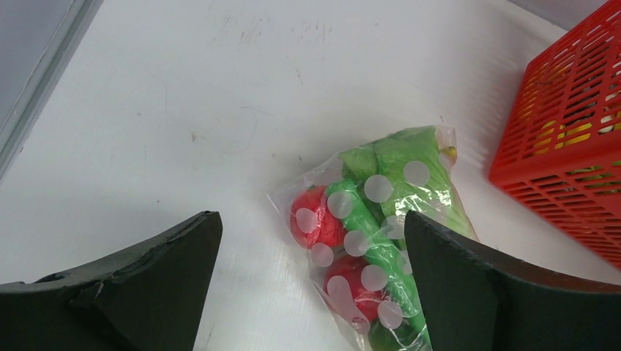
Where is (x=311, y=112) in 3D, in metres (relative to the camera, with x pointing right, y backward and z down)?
(-0.006, -0.429, -0.096)

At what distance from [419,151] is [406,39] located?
27.6 cm

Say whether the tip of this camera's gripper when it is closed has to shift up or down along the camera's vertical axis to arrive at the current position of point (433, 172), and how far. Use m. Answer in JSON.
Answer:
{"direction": "up", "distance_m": 0.029}

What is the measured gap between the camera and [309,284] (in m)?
0.384

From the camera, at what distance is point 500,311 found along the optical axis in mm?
71

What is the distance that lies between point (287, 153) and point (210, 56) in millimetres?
165

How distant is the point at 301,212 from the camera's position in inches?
12.78

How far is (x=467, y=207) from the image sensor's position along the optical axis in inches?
18.13

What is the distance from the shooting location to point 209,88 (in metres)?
0.402

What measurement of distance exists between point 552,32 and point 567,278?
0.715 meters

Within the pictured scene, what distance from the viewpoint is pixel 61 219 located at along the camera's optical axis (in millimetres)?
335

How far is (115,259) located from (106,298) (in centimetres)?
2.1

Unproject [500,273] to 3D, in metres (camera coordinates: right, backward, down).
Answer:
(0.044, -0.075, 0.022)

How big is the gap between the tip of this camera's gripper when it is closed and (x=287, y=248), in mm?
247

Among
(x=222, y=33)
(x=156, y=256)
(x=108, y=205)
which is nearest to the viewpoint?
(x=156, y=256)

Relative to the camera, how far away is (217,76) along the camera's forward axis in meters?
0.408

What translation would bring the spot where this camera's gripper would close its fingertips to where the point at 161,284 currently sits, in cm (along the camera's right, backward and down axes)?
(-4.4, 5.7, 1.1)

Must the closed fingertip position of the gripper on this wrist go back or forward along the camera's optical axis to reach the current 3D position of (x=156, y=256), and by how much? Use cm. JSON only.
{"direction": "back", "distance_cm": 5.9}

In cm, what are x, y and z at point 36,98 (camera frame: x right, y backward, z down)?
(-32.2, -35.6, -9.9)

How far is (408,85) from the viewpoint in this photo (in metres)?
0.479

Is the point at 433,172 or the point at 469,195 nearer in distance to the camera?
the point at 433,172

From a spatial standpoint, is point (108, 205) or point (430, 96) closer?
point (108, 205)

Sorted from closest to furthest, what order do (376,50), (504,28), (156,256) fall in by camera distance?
(156,256)
(376,50)
(504,28)

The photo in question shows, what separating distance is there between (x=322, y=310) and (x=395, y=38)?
41.6cm

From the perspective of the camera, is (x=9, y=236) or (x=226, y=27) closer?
(x=9, y=236)

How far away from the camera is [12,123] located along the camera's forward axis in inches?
13.54

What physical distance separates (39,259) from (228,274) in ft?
0.635
